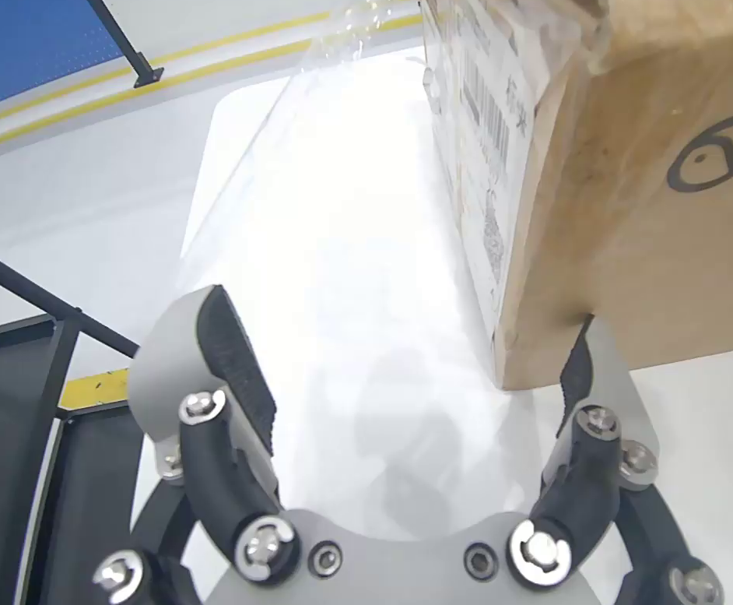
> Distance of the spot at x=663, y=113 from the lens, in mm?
60 mm from the camera.
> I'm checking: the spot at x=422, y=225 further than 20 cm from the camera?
yes
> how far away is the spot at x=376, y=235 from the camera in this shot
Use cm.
Maybe 26 cm.
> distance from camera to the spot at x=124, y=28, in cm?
I'd say 175 cm.
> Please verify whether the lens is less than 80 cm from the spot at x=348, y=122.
yes
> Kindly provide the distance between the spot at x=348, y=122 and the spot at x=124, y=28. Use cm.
About 212 cm, straight-line.
